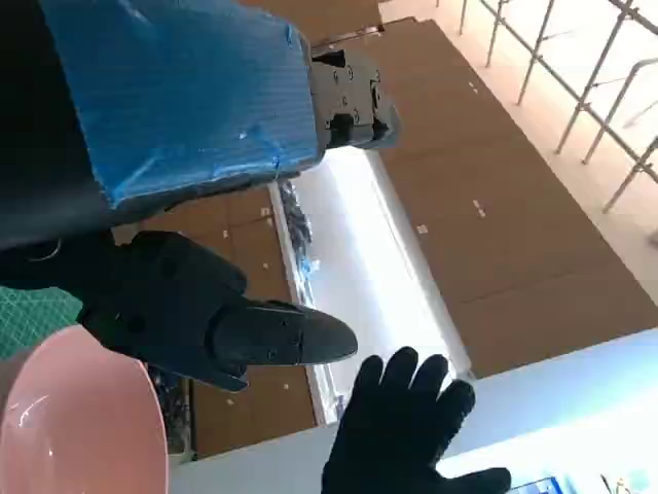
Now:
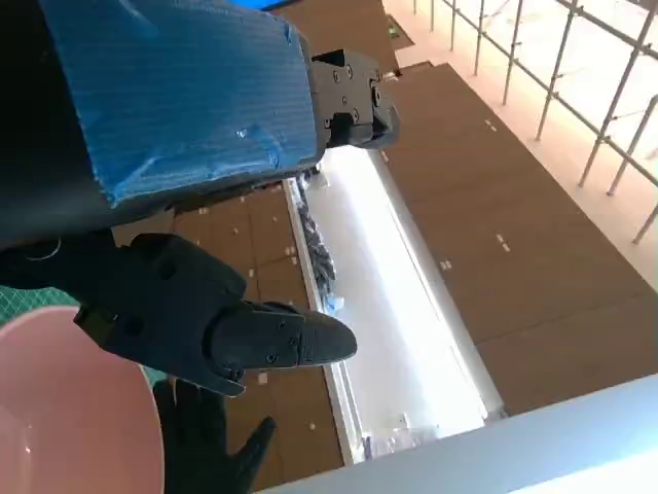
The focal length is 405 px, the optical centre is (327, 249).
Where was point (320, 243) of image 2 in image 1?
[296, 204]
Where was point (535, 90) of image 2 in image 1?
[519, 52]
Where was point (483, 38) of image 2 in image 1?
out of view
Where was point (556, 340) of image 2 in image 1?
[526, 304]
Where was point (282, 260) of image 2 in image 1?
[257, 222]
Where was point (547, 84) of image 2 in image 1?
[532, 47]
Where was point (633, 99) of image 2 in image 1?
[616, 66]
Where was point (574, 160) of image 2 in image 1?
[553, 126]
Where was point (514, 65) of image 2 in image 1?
[500, 24]
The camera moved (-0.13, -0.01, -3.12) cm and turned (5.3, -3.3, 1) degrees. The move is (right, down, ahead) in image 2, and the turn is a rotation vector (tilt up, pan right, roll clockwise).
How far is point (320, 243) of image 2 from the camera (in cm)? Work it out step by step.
Match in image 1: (296, 204)
Lens distortion: small
Without the rotation = (296, 204) rotated by (-5.3, 3.3, -1) degrees = (319, 242)
Parallax in x = 319 - 320 = -1 px, too small to triangulate
Depth by eye ≈ 266.0 cm
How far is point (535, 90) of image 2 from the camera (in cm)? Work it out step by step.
Match in image 1: (519, 52)
Lens distortion: small
Without the rotation = (519, 52) rotated by (-5.3, 3.3, -1) degrees = (537, 88)
Parallax in x = 537 - 535 = 2 px, too small to triangulate
Depth by eye ≈ 309.8 cm
